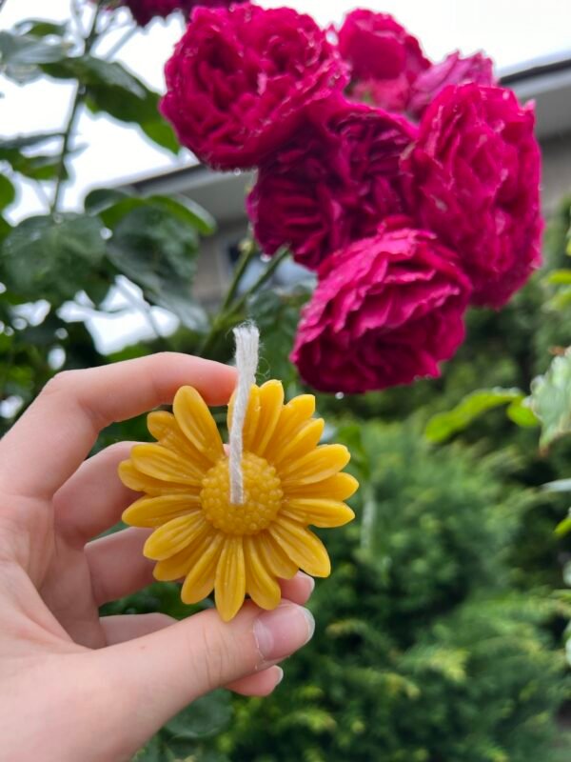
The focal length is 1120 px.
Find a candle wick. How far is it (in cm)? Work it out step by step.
Pixel: (241, 403)
Opposite edges: (233, 504), (248, 323)
Size in the image = √((248 - 233)² + (504 - 323)²) = 182 px
True size ≈ 4.5 cm
Distance = focal length × true size / size in the image = 1120 × 4.5 / 182 = 27.7 cm
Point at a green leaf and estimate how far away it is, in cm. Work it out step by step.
Pixel: (117, 95)
Opposite edges: (63, 60), (180, 147)
Size in the image = √((180 - 63)² + (147 - 60)²) = 146 px
True size ≈ 5.4 cm
Distance = focal length × true size / size in the image = 1120 × 5.4 / 146 = 41.4 cm
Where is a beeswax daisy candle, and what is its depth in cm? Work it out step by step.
Pixel: (264, 510)
Opposite edges: (127, 523), (349, 456)
Size in the image = √((349 - 127)² + (523 - 456)²) = 232 px
True size ≈ 6.1 cm
Distance = focal length × true size / size in the image = 1120 × 6.1 / 232 = 29.4 cm
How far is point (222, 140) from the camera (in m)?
0.33
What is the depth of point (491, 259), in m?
0.33
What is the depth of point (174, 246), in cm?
40.7
